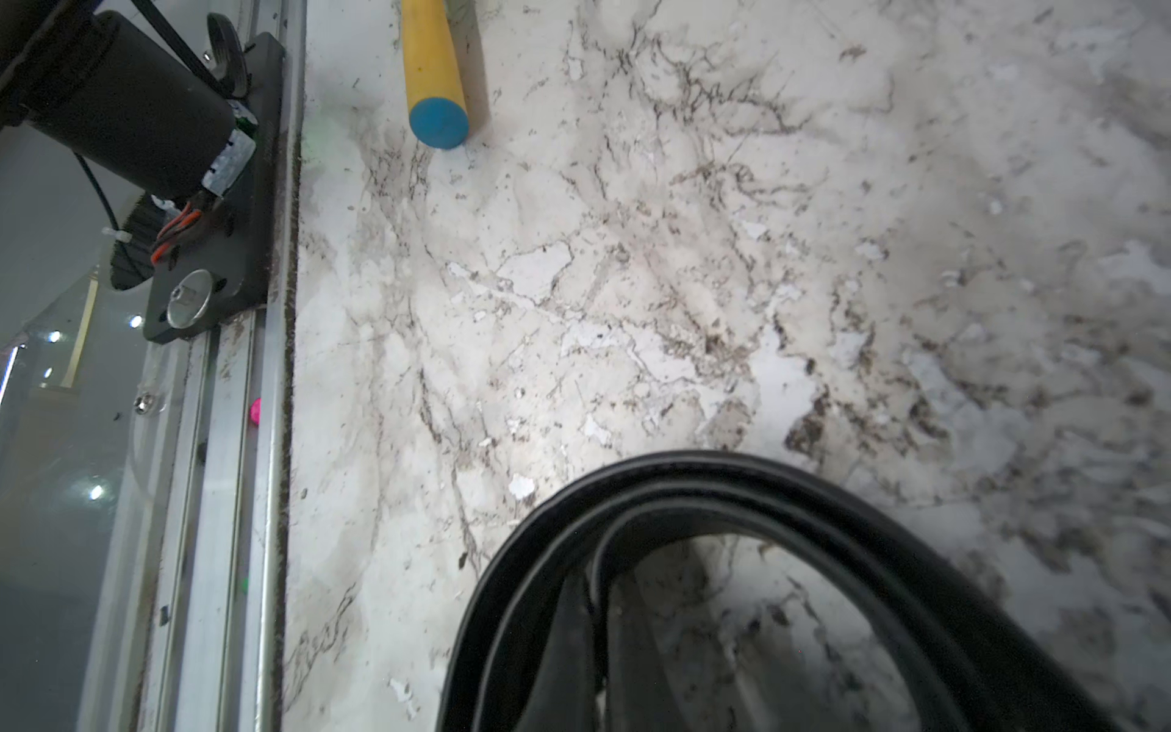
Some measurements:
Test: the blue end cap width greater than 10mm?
yes
